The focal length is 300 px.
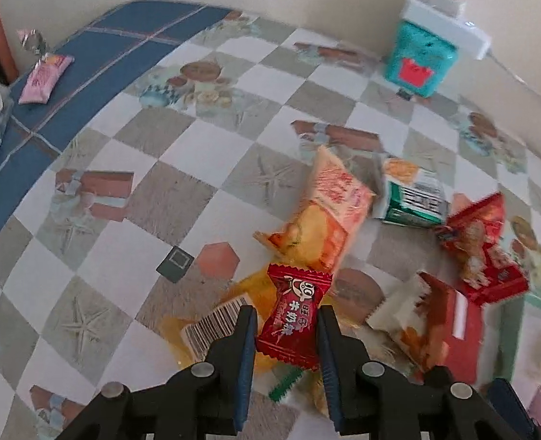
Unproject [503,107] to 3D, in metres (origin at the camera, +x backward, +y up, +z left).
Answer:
(-0.330, 0.184, -0.359)

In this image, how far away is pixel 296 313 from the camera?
0.113 metres

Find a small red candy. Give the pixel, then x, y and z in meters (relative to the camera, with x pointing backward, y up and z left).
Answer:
(292, 317), at (-0.113, -0.039, -0.009)

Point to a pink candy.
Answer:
[43,76]

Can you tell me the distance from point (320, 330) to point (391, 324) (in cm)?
11.2

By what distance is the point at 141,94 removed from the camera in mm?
297

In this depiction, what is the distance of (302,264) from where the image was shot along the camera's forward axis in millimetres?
191

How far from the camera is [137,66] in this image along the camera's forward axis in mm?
325

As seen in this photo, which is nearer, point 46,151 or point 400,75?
point 46,151

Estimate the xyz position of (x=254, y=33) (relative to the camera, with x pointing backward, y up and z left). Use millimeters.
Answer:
(-374, 275, 26)

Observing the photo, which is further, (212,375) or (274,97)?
(274,97)

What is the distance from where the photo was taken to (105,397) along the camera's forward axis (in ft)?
0.195

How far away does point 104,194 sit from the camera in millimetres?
233

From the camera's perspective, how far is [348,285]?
0.214 metres

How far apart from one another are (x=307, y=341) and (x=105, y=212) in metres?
0.203

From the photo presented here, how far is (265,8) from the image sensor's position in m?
0.401

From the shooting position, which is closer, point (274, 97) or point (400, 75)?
point (274, 97)

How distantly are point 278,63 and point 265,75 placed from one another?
0.035 m

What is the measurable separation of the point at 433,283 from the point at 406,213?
0.212 feet
